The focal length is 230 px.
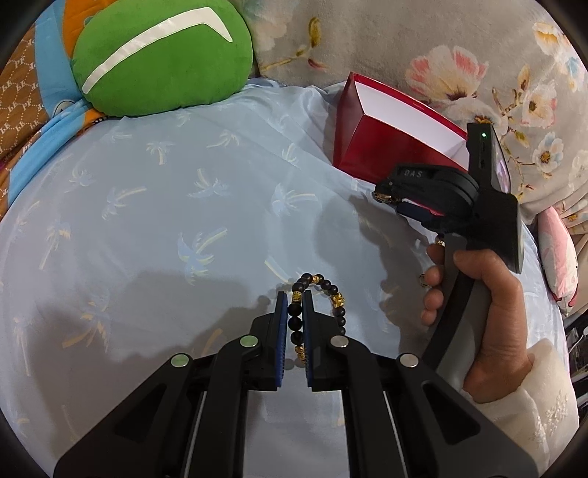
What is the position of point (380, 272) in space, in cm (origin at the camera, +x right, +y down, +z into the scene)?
(8.2, 3.2, 20.1)

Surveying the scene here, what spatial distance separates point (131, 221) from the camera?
159 mm

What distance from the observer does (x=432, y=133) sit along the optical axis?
0.419m

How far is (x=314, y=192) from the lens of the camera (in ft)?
0.785

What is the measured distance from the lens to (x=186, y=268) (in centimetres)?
15.2

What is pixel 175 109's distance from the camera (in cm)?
29.9

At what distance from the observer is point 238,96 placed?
1.141 feet

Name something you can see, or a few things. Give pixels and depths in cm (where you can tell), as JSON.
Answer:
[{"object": "round green cushion", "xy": [161, 55]}, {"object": "red box", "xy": [382, 146], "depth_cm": 24.8}]

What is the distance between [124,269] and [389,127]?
29.8cm

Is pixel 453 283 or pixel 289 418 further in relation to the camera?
pixel 453 283

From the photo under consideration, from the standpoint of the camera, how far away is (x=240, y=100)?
1.119ft

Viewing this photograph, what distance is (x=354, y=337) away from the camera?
0.154 m

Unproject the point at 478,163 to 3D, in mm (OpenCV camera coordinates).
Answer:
(144, -59, 125)

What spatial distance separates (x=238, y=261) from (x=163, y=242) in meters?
0.063

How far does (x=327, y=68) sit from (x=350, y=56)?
60 millimetres

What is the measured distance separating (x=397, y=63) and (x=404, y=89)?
2.77 inches

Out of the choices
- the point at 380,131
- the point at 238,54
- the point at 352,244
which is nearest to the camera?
the point at 352,244

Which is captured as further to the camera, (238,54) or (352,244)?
(238,54)
